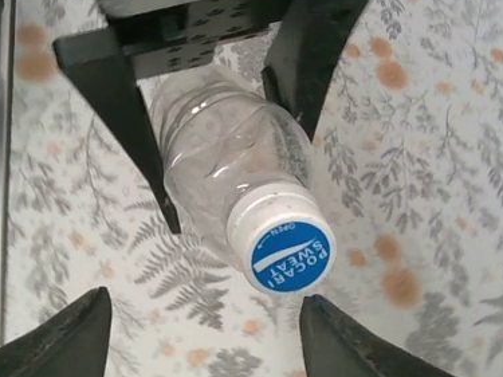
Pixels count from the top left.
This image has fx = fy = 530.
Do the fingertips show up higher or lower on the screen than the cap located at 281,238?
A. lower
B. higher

A

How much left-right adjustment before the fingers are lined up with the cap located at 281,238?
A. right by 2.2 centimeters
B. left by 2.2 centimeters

A

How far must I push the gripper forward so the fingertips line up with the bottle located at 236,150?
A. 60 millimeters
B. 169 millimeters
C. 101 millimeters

A

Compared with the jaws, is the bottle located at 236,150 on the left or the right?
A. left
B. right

B

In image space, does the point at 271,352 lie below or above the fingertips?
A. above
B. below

B

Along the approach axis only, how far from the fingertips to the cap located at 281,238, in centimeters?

1.6 centimeters

